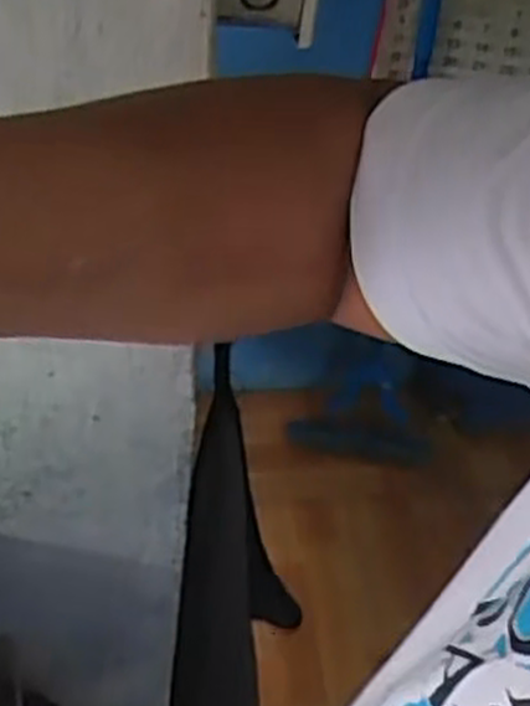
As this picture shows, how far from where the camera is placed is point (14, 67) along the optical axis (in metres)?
0.456

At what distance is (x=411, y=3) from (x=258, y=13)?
1123 millimetres

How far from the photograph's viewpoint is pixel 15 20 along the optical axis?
0.436m

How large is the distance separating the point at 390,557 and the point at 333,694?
29.7 cm

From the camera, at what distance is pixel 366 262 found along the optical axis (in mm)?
332

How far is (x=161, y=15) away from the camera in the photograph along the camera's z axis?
436 mm

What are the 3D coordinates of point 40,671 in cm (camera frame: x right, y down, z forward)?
(-16.5, 23.3, 73.9)

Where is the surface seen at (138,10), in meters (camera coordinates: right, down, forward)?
(-0.058, -0.158, 0.433)

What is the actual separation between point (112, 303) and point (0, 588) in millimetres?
430

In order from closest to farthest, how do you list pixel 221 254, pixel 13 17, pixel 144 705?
pixel 221 254
pixel 13 17
pixel 144 705

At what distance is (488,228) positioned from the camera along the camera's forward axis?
0.989ft

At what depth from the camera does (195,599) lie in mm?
835

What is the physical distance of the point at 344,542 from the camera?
1.779 meters

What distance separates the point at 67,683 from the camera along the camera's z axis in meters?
0.752

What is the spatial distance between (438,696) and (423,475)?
159.2 cm

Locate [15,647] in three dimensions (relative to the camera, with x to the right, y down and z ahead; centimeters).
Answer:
(-18.0, 21.1, 72.1)

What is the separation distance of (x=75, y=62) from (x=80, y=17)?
2.7cm

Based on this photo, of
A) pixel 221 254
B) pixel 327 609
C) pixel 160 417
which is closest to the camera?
pixel 221 254

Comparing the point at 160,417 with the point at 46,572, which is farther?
the point at 46,572

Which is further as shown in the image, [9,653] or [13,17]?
[9,653]

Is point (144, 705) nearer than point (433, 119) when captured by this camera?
No

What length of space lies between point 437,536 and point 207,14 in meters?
1.516

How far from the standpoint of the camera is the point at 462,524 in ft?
6.028
